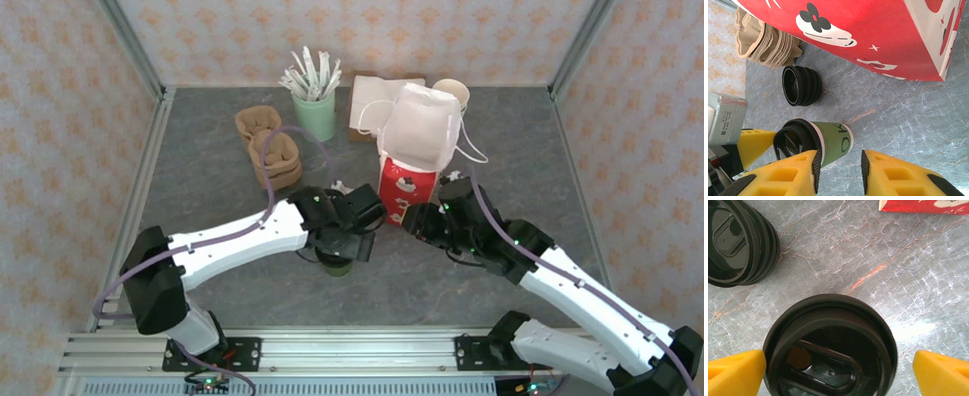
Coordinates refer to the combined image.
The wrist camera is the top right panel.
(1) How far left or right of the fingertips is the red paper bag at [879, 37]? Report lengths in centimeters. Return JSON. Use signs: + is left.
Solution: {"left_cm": -2.2}
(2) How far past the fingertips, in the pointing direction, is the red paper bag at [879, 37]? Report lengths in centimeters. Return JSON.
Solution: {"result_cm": 2.7}
